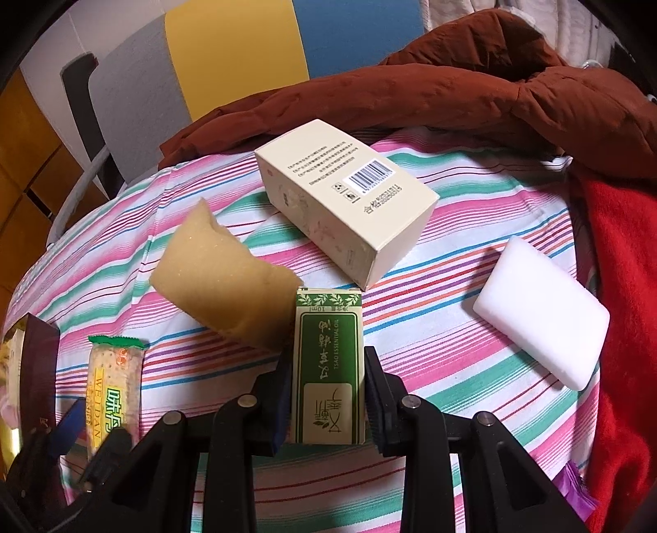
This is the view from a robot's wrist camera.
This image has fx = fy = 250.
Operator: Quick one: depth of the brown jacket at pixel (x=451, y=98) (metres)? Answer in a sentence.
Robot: I'd estimate 0.134 meters.
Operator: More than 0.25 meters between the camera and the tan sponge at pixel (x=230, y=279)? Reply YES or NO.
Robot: NO
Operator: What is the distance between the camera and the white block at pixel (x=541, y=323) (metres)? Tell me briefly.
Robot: 0.102 meters, roughly.
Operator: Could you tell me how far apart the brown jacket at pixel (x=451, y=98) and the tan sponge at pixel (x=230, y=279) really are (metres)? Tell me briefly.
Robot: Roughly 0.198 meters.
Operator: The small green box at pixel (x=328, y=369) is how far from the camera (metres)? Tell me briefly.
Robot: Estimated at 0.100 meters.
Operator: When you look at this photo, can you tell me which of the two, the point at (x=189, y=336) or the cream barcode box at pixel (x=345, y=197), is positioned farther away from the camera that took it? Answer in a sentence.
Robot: My answer is the point at (x=189, y=336).
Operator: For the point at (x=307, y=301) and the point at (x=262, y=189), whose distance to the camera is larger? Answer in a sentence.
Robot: The point at (x=262, y=189) lies farther out.
